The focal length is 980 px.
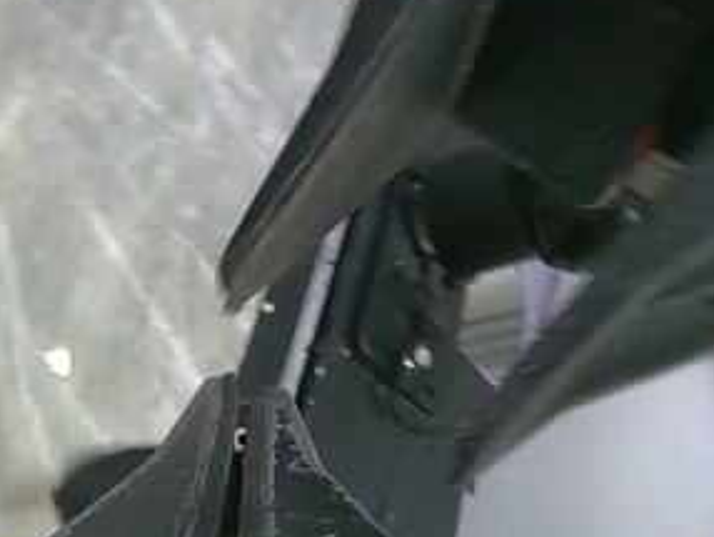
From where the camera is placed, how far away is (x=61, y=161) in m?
0.34

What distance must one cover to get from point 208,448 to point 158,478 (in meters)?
0.01

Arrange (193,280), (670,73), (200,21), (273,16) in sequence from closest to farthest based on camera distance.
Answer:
(670,73) < (193,280) < (200,21) < (273,16)

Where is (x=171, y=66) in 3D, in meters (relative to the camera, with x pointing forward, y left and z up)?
(0.401, 0.077, 0.083)

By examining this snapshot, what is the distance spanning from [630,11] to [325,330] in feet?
0.90

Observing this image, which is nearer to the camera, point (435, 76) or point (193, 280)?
point (435, 76)

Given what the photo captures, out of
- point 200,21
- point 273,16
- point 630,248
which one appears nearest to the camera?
point 630,248

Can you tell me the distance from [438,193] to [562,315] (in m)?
0.33

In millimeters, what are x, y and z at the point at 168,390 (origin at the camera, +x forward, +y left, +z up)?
(359, 70, -45)

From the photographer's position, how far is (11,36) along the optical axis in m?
0.34

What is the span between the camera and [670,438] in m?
0.73

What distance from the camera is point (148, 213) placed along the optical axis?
14.63 inches

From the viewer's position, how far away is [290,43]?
18.53 inches

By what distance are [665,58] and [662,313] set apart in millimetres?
46

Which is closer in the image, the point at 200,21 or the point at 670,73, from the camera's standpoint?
the point at 670,73

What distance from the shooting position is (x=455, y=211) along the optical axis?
1.584ft

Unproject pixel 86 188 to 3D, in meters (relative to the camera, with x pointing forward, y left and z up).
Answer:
(0.351, 0.099, 0.029)

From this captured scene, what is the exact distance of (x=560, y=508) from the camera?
0.57 metres

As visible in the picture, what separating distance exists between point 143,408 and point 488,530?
0.744 feet

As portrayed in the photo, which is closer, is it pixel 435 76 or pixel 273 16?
pixel 435 76

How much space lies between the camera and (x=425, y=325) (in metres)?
0.49

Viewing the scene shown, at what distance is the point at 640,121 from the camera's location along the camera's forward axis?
191 millimetres

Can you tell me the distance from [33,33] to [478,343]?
0.29m
